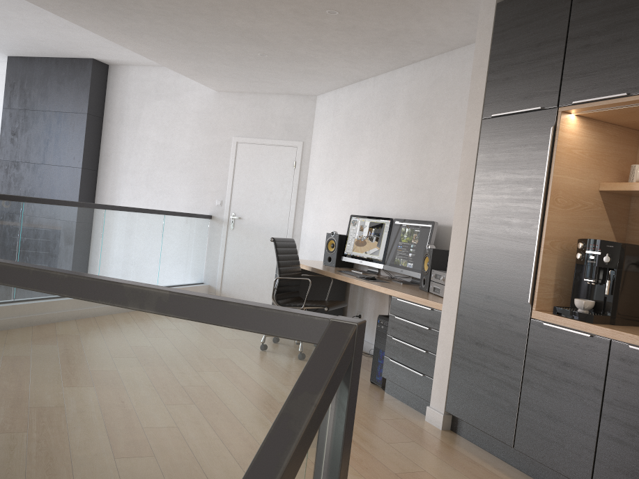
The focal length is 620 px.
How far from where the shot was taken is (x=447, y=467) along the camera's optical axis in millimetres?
3138

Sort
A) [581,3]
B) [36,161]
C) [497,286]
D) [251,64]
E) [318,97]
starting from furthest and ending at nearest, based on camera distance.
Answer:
[36,161] > [318,97] > [251,64] > [497,286] > [581,3]

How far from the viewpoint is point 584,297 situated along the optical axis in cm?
306

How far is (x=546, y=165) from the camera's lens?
3165mm

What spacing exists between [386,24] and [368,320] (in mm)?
2691

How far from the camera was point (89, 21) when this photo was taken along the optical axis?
5.52 meters

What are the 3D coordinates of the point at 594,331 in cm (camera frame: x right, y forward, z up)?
(126, 281, -42)

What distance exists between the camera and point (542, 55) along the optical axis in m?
3.29

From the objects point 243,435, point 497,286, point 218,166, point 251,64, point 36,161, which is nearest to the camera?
point 243,435

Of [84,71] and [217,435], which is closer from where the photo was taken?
[217,435]

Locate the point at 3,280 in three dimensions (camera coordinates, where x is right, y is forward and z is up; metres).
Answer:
(-0.69, 1.36, -0.09)

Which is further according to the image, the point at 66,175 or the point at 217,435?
the point at 66,175

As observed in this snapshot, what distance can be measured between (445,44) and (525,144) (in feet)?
6.26

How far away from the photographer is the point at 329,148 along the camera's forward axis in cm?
709

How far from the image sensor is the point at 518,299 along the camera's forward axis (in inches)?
129

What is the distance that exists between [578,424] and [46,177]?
307 inches

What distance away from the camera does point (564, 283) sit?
323cm

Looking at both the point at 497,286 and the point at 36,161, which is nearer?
the point at 497,286

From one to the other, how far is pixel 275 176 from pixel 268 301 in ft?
5.15

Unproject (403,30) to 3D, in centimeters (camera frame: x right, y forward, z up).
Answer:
(64, 472, 159)

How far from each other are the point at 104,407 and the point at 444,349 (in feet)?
9.23

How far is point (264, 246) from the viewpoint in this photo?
777 cm

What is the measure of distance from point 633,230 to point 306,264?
10.8ft
